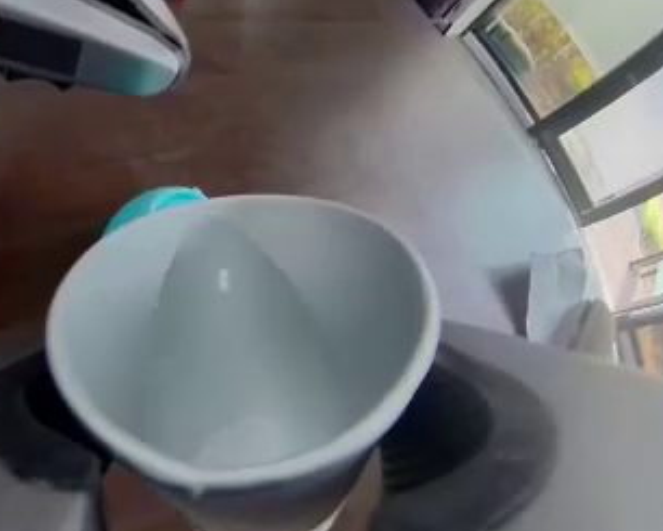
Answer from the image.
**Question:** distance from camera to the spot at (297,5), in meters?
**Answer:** 0.349 m.

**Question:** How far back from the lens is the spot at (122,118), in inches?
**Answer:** 8.6 in.

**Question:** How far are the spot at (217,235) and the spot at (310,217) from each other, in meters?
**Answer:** 0.031 m.

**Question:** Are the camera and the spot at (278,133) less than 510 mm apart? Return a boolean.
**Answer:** True

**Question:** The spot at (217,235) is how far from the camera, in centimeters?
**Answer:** 10.4 cm.

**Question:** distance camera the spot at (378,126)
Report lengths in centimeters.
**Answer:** 37.0 cm.

